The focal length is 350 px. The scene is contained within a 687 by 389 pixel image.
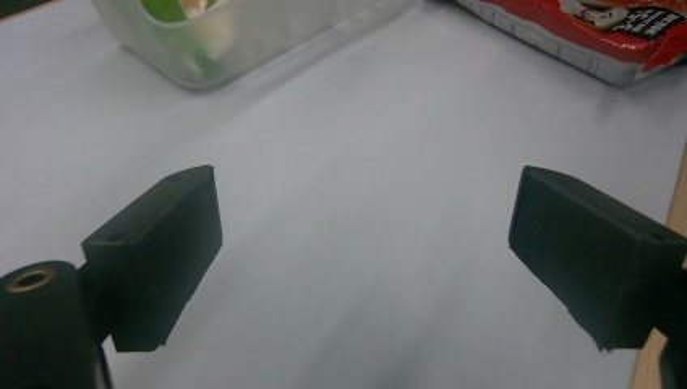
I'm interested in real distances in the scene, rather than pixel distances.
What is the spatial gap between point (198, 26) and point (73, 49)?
161mm

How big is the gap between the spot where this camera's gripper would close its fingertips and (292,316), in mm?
68

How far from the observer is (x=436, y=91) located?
0.234 metres

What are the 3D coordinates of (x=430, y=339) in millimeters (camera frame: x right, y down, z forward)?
(33, 55, 134)

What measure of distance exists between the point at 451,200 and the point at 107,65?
0.271 m

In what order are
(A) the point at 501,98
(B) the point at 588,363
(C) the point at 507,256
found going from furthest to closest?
(A) the point at 501,98 > (C) the point at 507,256 > (B) the point at 588,363

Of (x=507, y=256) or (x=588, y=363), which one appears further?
(x=507, y=256)

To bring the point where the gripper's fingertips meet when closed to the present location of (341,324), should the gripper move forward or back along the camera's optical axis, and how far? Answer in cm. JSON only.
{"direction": "forward", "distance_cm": 3.1}

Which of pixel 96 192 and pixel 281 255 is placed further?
pixel 96 192

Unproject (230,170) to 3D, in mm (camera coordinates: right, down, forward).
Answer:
(-62, -13, 193)

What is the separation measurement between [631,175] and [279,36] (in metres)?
0.233

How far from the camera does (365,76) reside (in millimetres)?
246

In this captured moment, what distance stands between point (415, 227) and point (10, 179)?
222mm

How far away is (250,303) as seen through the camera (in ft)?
0.475

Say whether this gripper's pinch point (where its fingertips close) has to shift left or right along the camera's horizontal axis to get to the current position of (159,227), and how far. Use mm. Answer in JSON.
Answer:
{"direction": "left", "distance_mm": 42}

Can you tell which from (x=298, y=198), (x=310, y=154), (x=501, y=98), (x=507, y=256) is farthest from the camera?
(x=501, y=98)

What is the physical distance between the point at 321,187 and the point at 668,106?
8.78 inches

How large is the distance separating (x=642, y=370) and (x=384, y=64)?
8.64 inches

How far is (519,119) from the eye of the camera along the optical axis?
21.4 cm

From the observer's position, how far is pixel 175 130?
21.6 cm

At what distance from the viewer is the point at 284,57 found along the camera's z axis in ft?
0.868

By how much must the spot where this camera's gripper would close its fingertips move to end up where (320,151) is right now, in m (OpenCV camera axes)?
(-0.018, -0.020, 0.093)

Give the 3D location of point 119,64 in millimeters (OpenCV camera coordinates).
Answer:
(-172, -100, 267)

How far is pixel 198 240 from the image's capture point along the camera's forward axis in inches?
3.38

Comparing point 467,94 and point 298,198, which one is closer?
point 298,198

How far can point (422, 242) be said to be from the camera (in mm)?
161

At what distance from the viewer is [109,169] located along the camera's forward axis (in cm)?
19.7
